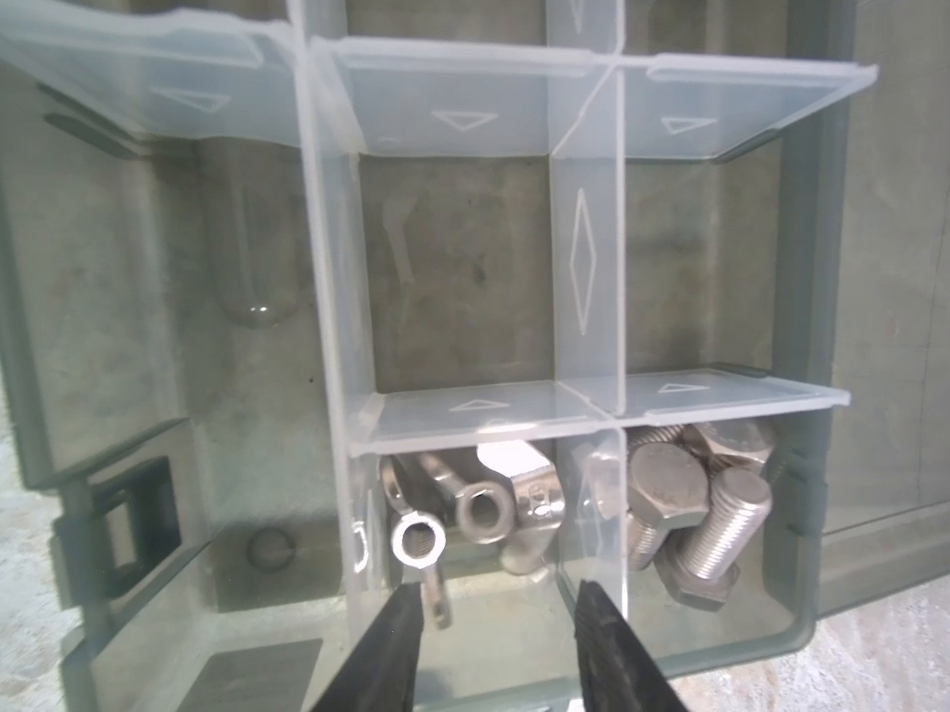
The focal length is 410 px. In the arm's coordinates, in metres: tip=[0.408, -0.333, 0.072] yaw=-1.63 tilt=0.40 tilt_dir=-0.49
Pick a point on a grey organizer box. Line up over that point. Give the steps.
Grey organizer box: at (320, 131)
Going straight down, the gripper lands at: (476, 525)
Gap right in the image ≈ -0.036 m
Gap up in the image ≈ 0.096 m
Image right, in the arm's axes = (cos(yaw), sin(yaw)) = (cos(-1.63), sin(-1.63)) = (-0.059, -0.998)
Image up, in the arm's axes = (-sin(yaw), cos(yaw)) = (0.998, -0.059)
Move = gap right × image right + gap up × image up = -0.036 × (-0.059, -0.998) + 0.096 × (0.998, -0.059) = (0.098, 0.030) m
Target = tip + move = (0.408, -0.333) + (0.098, 0.030) = (0.506, -0.303) m
Distance to move = √(0.098² + 0.030²) = 0.102 m
Lined up before moving (within 0.02 m)? 0.102 ≥ 0.02, so no
